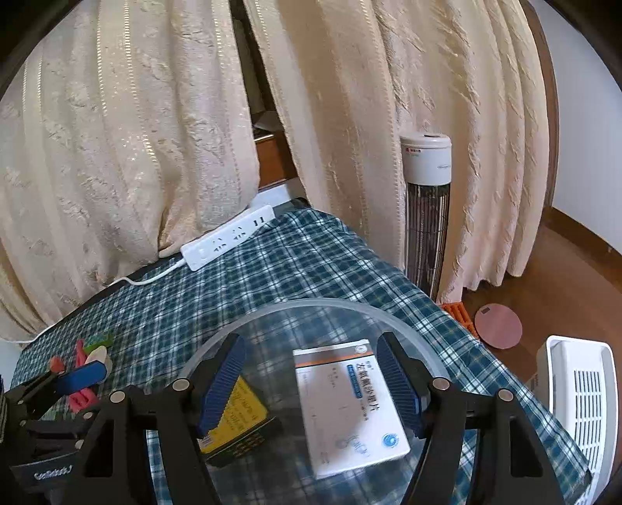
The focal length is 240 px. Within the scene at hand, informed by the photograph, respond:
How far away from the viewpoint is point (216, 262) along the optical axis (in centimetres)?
39.5

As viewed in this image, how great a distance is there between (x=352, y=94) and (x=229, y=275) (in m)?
0.365

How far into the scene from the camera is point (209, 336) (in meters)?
0.259

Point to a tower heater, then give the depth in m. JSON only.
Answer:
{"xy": [428, 210], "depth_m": 0.489}

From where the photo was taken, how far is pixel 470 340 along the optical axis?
0.594ft

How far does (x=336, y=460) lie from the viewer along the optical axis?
0.114 metres

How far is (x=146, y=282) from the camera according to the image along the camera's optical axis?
1.249 feet

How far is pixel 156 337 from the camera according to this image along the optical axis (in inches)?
10.89

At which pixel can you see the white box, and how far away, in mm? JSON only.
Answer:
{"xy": [350, 404], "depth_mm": 144}

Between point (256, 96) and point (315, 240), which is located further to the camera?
point (256, 96)

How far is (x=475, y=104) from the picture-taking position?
15.52 inches

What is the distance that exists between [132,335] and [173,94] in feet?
1.415

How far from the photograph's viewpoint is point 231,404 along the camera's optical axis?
5.85 inches

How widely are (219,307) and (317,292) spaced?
0.131 meters

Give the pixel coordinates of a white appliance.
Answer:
[579, 400]

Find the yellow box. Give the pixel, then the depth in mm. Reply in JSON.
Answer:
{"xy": [245, 412], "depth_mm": 145}

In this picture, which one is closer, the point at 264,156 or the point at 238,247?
the point at 238,247

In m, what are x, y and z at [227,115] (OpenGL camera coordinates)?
(-0.130, 0.240, -0.290)

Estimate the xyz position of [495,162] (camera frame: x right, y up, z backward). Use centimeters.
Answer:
(65.2, 39.4, -60.2)

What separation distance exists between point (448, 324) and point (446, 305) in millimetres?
847

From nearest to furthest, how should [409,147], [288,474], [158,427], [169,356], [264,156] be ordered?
[158,427] < [288,474] < [169,356] < [409,147] < [264,156]
